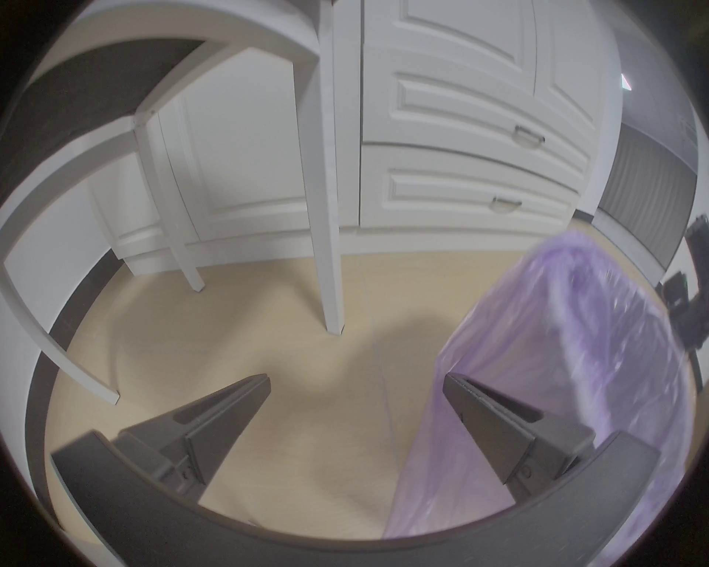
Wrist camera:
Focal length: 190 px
Operator: Is it the point at 221,367 or the point at 432,206 that's farther from the camera?
Robot: It would be the point at 432,206.
Operator: how far away is the point at 196,338 from the camera in this shot
Robot: Maybe 303 mm.
Operator: Need depth of the point at 231,345 from the camera.
Robot: Maybe 300 mm.
Operator: farther from camera: the point at 361,260 or the point at 397,209?
Robot: The point at 361,260 is the more distant one.
Operator: How much is the distance from the point at 432,206 to the point at 397,209?
Robot: roughly 88 mm
Operator: Tell me the distance from the viewpoint to the point at 181,301.
Robot: Looks like 369 mm.
Operator: Please compute the straight-line distance between the point at 231,345 and the point at 181,301.
Robot: Close to 224 mm.
